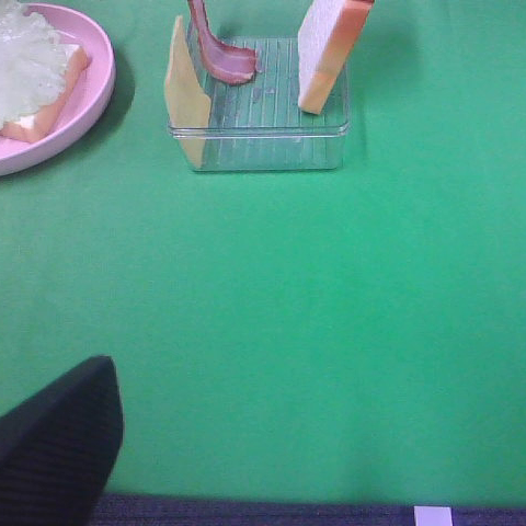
### Which way is the bacon strip from the fingertips, left or right, and how far?
1. 75mm left
2. 75mm right
1

### Tell me whether the jaws would still fall short of the bacon strip once pushed 1000mm along their axis.
1. No
2. Yes
1

